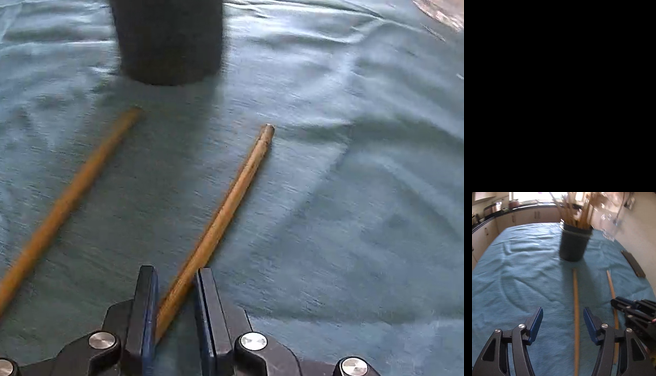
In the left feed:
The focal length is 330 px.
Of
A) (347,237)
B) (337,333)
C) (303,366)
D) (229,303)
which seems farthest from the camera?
(347,237)

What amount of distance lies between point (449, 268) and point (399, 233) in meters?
0.04

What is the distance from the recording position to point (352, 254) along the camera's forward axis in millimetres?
142

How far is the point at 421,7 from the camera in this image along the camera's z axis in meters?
0.33

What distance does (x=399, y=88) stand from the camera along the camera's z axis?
21.6 cm

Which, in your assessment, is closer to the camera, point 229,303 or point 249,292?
point 229,303

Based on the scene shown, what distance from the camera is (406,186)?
166mm

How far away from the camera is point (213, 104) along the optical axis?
7.63 inches

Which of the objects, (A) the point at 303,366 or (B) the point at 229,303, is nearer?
(A) the point at 303,366

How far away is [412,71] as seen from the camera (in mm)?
231

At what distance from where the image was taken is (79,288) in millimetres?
126

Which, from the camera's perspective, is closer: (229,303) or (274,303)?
(229,303)

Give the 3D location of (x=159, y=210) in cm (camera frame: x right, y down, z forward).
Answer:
(-3.3, 1.1, 15.0)

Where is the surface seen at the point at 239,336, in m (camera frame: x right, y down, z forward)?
(0.003, 0.040, 0.084)

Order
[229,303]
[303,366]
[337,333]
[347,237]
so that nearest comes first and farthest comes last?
[303,366] → [229,303] → [337,333] → [347,237]

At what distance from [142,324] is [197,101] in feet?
0.47

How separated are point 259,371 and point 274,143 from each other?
125 millimetres

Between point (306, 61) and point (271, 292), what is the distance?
0.17 m

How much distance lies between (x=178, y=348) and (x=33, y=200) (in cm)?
10.5

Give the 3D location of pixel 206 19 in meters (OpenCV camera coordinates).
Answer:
(-0.011, -0.098, 0.174)

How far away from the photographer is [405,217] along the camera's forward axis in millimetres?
155

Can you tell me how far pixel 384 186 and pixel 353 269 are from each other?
5.2 cm

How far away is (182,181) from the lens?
0.526ft
